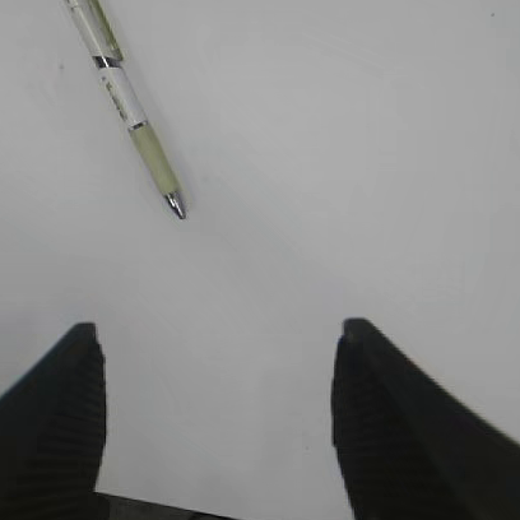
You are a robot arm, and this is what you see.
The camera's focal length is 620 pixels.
Operator: The gripper tips — how far from the cream pen (cm)? No need to be exact.
Robot: approx. 23 cm
